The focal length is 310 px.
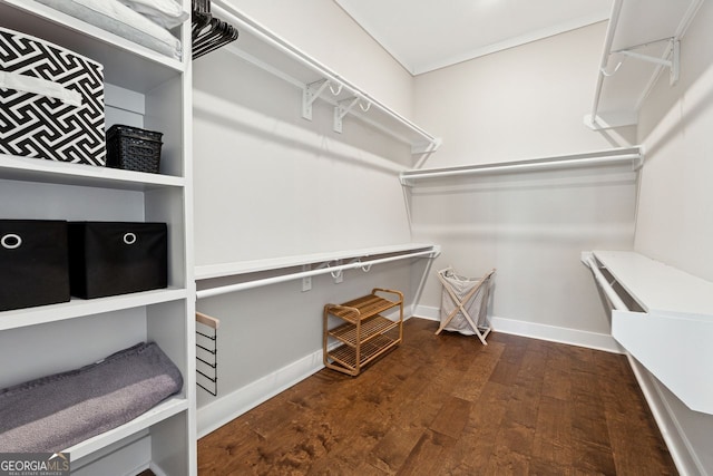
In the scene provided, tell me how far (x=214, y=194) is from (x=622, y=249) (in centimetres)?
285

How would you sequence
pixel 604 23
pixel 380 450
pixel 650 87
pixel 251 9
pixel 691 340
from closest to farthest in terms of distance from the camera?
pixel 691 340
pixel 380 450
pixel 251 9
pixel 650 87
pixel 604 23

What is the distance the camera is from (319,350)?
2.06m

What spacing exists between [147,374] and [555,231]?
2858 mm

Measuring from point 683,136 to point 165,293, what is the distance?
2.25m

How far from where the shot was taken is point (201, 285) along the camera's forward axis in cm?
140

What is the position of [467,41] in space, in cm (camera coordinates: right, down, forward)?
(98, -174, 271)

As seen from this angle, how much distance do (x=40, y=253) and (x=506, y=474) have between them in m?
1.72

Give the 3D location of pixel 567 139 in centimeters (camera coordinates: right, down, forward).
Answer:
(172, -80, 248)

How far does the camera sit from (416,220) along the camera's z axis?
127 inches

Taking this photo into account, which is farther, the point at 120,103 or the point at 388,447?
the point at 388,447

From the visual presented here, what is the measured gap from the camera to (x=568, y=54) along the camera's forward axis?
247 cm

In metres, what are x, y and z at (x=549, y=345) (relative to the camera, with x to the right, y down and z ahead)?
(1.57, 0.87, 2.48)

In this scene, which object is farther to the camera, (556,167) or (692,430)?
(556,167)

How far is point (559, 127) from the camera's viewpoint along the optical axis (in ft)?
8.25

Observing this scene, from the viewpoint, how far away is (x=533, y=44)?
8.57 ft

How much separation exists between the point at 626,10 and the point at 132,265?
2.09 m

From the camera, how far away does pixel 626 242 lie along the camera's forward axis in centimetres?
230

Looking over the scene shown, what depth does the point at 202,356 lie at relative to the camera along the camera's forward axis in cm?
145

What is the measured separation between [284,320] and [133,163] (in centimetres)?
117

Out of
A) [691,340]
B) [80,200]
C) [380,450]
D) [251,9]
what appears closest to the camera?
[691,340]

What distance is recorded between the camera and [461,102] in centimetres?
295
